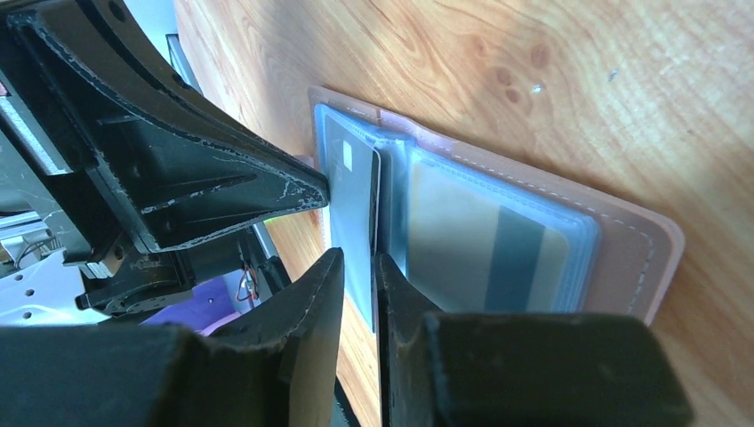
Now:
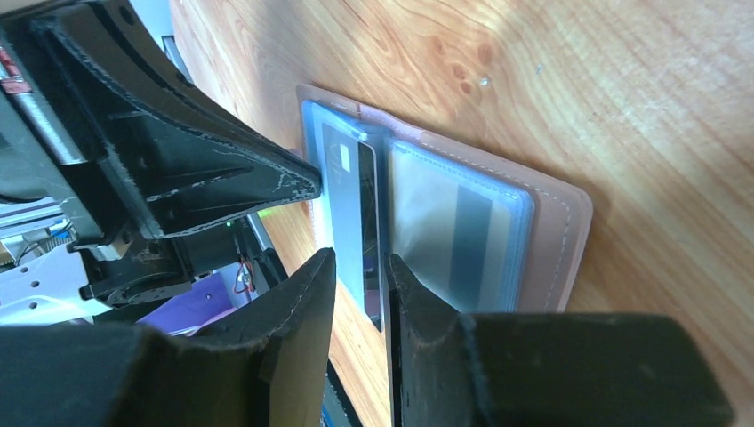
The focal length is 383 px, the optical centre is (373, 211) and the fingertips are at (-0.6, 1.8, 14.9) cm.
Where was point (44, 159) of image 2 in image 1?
[25, 170]
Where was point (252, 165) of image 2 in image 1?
[255, 172]
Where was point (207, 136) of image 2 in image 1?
[206, 142]
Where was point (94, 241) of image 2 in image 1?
[83, 258]
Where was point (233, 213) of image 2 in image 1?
[234, 225]
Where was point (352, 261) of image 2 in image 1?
[358, 273]
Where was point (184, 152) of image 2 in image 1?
[181, 160]
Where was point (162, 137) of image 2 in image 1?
[157, 143]
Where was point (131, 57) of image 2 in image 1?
[122, 56]
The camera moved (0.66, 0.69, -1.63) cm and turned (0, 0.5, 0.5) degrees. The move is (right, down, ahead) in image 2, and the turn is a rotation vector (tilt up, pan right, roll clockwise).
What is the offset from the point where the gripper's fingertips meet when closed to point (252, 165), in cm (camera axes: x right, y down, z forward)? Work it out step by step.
In image 1: (255, 172)
Lens distortion: small
With the camera's turn undone = (255, 172) rotated by (0, -0.5, -0.5) degrees = (251, 173)
Shift in y = 173 − 165 = 8 px, too small to triangulate
Estimated depth ≈ 18.4 cm
Right of the camera = (x − centre x) × depth / focal length = (252 − 373) × 18.4 / 383 = -5.8 cm
Down from the camera = (y − centre y) × depth / focal length = (165 − 211) × 18.4 / 383 = -2.2 cm
Offset = (right, down, depth) − fingertips = (-5.8, -2.2, 18.4) − (-0.6, 1.8, 14.9) = (-5.2, -4.0, 3.5) cm
Between the fingers? no
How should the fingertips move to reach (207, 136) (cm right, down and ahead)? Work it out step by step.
In image 1: (206, 142)
Lens distortion: small
With the camera's turn undone = (206, 142) rotated by (0, -0.5, -0.5) degrees = (201, 143)
Shift in y = 143 − 136 = 7 px, too small to triangulate
Estimated depth ≈ 16.6 cm
Right of the camera = (x − centre x) × depth / focal length = (207 − 373) × 16.6 / 383 = -7.2 cm
Down from the camera = (y − centre y) × depth / focal length = (136 − 211) × 16.6 / 383 = -3.3 cm
Offset = (right, down, depth) − fingertips = (-7.2, -3.3, 16.6) − (-0.6, 1.8, 14.9) = (-6.6, -5.1, 1.7) cm
Between the fingers? no
